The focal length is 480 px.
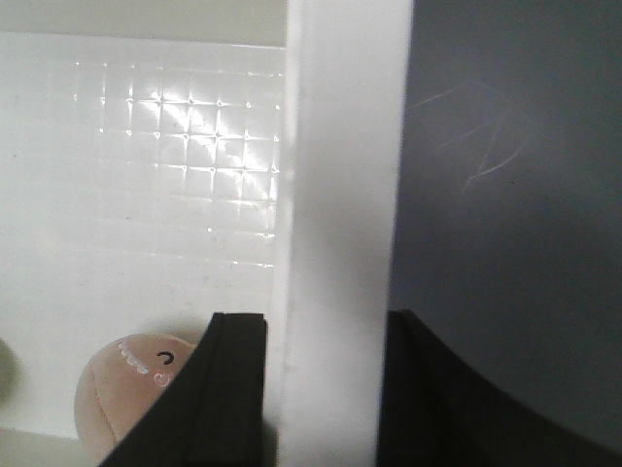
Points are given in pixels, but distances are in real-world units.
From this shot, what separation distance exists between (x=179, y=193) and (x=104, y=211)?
0.051 m

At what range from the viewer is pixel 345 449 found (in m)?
0.076

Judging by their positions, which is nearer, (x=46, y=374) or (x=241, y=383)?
(x=241, y=383)

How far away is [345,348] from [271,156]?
0.239m

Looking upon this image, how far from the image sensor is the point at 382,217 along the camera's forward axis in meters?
0.079

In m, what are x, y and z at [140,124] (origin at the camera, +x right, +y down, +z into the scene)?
(-0.104, -0.057, 0.299)

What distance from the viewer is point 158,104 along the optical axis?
29.6cm

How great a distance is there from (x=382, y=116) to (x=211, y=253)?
0.788 ft

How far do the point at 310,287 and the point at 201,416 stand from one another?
26mm

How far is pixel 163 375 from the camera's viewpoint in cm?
29.3

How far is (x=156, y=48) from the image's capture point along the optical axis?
1.057 ft

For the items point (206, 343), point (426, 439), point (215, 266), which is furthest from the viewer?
point (215, 266)

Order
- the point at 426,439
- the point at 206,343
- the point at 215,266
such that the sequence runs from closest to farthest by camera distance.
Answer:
the point at 426,439 → the point at 206,343 → the point at 215,266

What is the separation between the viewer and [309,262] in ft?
0.260

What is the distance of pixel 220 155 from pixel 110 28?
114 millimetres

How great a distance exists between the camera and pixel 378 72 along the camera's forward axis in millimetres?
77

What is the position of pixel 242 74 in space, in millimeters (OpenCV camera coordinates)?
(-42, -89, 305)

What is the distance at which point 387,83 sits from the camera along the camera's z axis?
7.8cm

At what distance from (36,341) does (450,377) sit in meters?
0.307

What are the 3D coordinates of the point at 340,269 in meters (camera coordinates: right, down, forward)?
(0.005, 0.009, 0.079)

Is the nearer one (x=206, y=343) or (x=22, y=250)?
(x=206, y=343)

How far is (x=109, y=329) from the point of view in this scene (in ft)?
1.001

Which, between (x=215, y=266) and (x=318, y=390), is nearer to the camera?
(x=318, y=390)
